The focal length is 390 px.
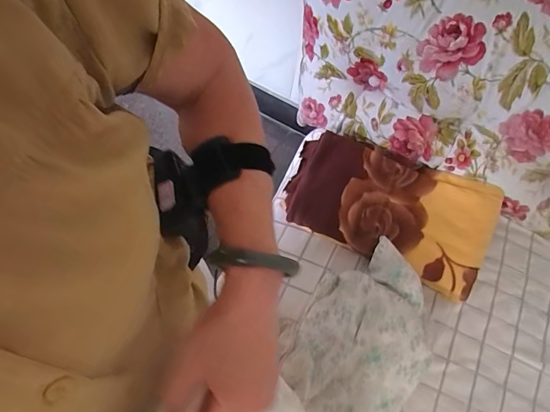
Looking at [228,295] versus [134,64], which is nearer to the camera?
[134,64]

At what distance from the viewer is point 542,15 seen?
74.0 centimetres

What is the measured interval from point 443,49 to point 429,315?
0.570m

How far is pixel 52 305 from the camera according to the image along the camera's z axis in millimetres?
159

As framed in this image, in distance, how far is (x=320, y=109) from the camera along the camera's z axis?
105.0 cm

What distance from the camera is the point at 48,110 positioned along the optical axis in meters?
0.157

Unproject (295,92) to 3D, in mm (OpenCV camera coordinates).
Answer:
(78, -425, 1464)

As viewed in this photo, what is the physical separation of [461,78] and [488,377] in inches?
25.63

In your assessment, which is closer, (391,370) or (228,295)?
(228,295)

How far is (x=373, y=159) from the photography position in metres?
0.974

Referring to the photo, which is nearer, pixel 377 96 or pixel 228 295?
pixel 228 295

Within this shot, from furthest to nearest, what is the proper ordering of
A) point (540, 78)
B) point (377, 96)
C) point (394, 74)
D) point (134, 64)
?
point (377, 96) > point (394, 74) > point (540, 78) > point (134, 64)

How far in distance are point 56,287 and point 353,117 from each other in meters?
0.927

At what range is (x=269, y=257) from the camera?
10.59 inches

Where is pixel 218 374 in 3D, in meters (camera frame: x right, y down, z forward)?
(-0.036, 0.109, 0.252)

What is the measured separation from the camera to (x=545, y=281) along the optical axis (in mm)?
984

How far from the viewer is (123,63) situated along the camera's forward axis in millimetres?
214

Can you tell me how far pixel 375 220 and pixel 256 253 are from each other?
0.681 metres

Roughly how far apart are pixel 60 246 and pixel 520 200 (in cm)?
101.9

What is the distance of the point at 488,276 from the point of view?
0.957m

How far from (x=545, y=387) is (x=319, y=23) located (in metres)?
0.969

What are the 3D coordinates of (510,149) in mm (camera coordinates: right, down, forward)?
(517, -124, 861)

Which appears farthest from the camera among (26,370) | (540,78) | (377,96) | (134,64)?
(377,96)
